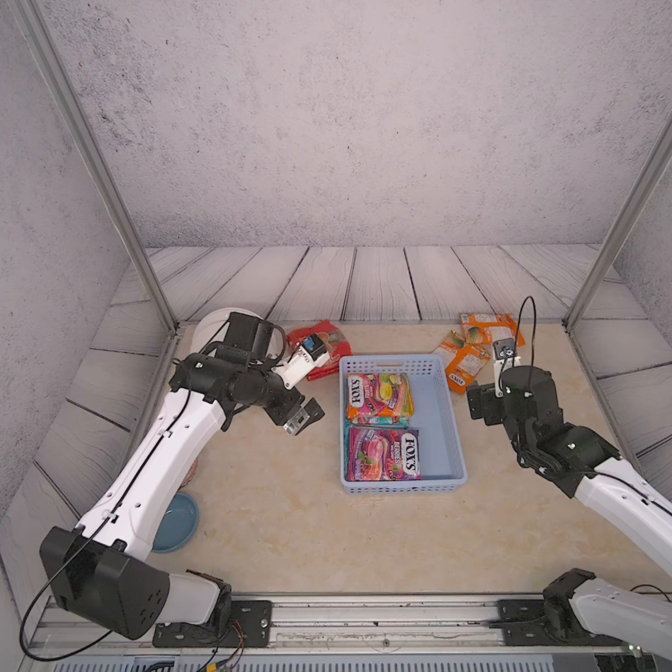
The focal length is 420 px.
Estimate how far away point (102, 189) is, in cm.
92.7
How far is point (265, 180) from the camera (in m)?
0.947
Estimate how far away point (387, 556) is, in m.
0.828
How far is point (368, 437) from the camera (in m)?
0.917
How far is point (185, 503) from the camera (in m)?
0.861
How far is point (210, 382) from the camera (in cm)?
51.0
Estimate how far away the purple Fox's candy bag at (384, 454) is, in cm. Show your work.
Edge pixels: (384, 428), (384, 481)
True size ≈ 11.3 cm
Size in the image = 481 − 428 = 53 px
Distance from the camera = focal length × true size ÷ size in the image = 420 × 11.3 ÷ 53 = 89.5 cm
